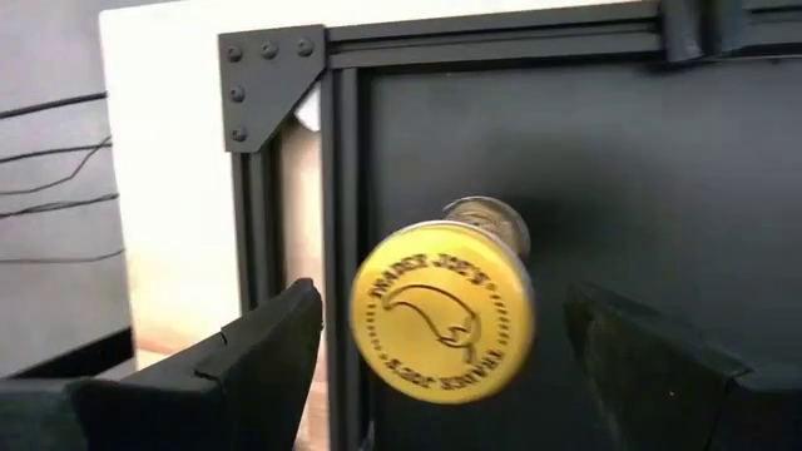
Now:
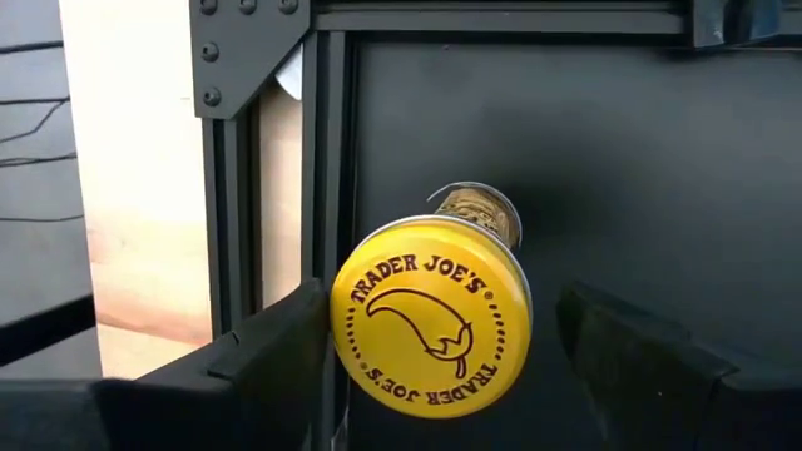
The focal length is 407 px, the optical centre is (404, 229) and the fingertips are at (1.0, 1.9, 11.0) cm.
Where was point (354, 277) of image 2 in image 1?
[371, 276]
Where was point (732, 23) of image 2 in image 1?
[705, 37]
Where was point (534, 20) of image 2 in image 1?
[528, 48]
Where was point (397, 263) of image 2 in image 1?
[410, 262]
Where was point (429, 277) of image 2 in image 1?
[438, 273]
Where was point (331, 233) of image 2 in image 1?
[351, 251]
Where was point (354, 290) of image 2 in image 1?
[372, 287]
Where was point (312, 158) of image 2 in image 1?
[331, 183]
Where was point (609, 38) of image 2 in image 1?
[597, 58]
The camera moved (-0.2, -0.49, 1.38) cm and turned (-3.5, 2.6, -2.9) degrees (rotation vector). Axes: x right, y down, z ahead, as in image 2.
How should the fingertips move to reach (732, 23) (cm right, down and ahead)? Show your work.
In image 1: (705, 37)
Lens distortion: small
With the camera's turn undone = (705, 37) rotated by (3.5, -2.6, 2.9) degrees = (695, 28)
Disparity in x = 695 − 732 = -37 px
Pixels from centre = 695 − 404 = 291 px
Depth = (focal length × move right − pixels from centre × move ahead) ÷ disparity = (407 × (-0.2) − 291 × 1.38) ÷ (-37) = (-81.4 − 401.58) ÷ (-37) = -482.98 ÷ (-37) = 13.1 cm
Right of the camera ≈ 10.7 cm
Down from the camera ≈ -6.7 cm
Offset = (right, down, depth) − fingertips = (10.7, -6.7, 13.1) − (1.0, 1.9, 11.0) = (9.7, -8.6, 2.1) cm
Would closing now pinch that exact spot? no
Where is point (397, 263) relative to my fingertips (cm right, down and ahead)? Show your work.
In image 1: (410, 262)
Lens distortion: small
With the camera's turn undone = (410, 262) rotated by (3.5, -2.6, 2.9) degrees = (390, 237)
Disparity in y = 237 − 263 = -26 px
Pixels from centre = 237 − 229 = 8 px
Depth = (focal length × move down − pixels from centre × move ahead) ÷ disparity = (407 × (-0.49) − 8 × 1.38) ÷ (-26) = (-199.43 − 11.04) ÷ (-26) = -210.47 ÷ (-26) = 8.1 cm
Right of the camera = (x − centre x) × depth ÷ focal length = (397 − 404) × 8.1 ÷ 407 = -0.1 cm
Down from the camera = (y − centre y) × depth ÷ focal length = (263 − 229) × 8.1 ÷ 407 = 0.7 cm
Offset = (right, down, depth) − fingertips = (-0.1, 0.7, 8.1) − (1.0, 1.9, 11.0) = (-1.1, -1.2, -2.9) cm
Would closing now pinch that exact spot? no
